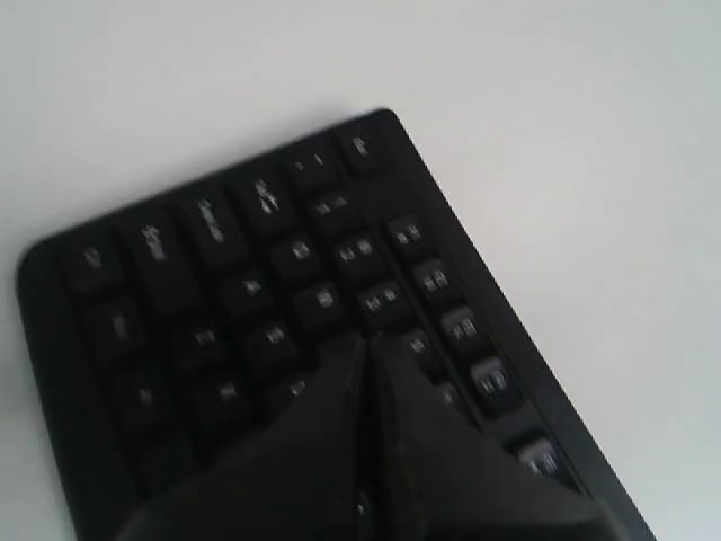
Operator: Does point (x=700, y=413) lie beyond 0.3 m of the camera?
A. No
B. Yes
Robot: A.
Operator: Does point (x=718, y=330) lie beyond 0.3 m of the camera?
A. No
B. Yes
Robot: A.
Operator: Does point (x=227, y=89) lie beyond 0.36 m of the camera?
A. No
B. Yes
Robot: A.
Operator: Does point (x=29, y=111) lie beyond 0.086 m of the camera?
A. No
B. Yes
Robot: B.
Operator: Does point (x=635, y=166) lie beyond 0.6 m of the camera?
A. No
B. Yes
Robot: A.
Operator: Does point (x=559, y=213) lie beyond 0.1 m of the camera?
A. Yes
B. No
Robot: A.
